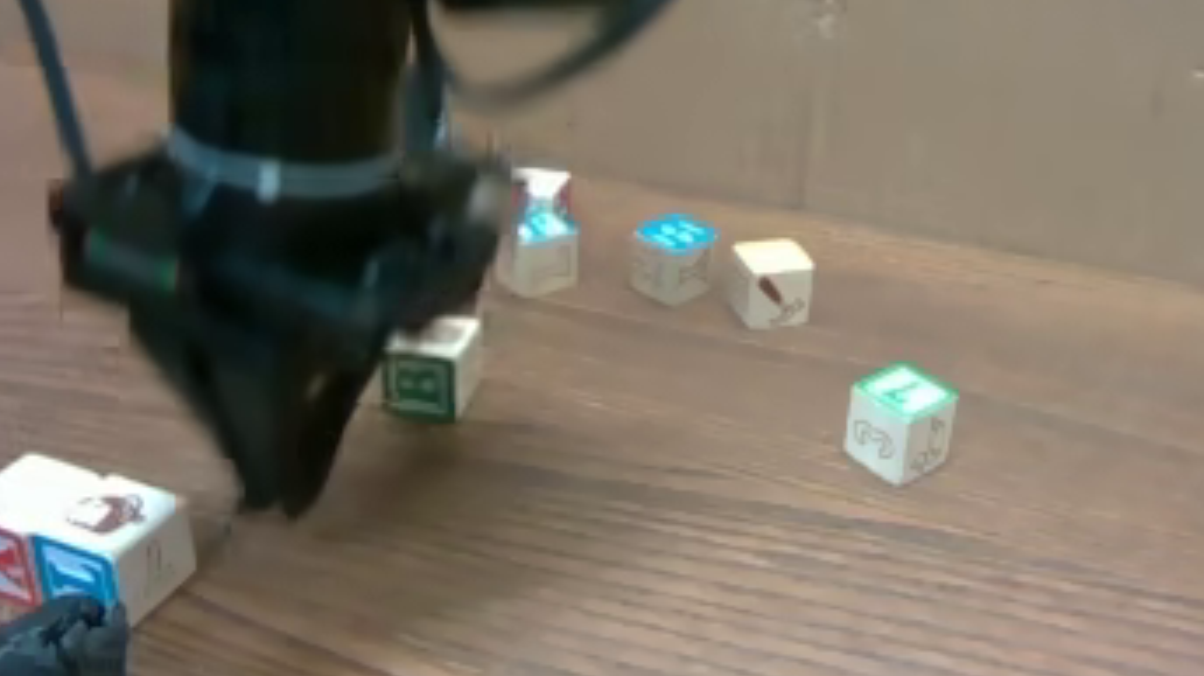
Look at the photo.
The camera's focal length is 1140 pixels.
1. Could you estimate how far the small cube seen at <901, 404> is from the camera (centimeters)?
41.9 centimeters.
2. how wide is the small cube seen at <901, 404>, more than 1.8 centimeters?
yes
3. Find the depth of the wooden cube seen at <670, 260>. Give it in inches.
21.0 inches, roughly.
